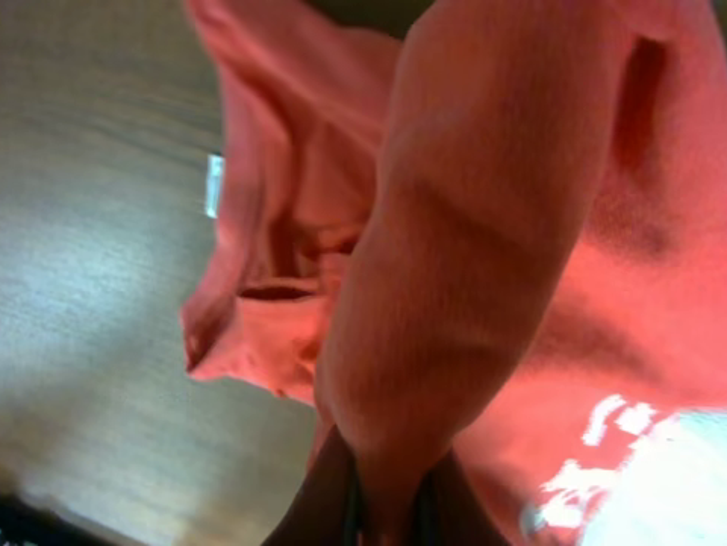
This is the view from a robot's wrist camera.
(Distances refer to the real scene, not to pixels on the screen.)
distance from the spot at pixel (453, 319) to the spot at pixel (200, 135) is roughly 22.3 cm
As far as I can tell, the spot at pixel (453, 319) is 8.2 cm from the camera.
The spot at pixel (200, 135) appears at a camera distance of 26.4 cm.
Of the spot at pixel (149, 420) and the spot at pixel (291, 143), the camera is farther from the spot at pixel (149, 420).
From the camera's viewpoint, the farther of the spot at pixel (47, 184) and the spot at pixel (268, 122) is the spot at pixel (47, 184).
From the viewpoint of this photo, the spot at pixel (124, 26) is 25.9 cm away.
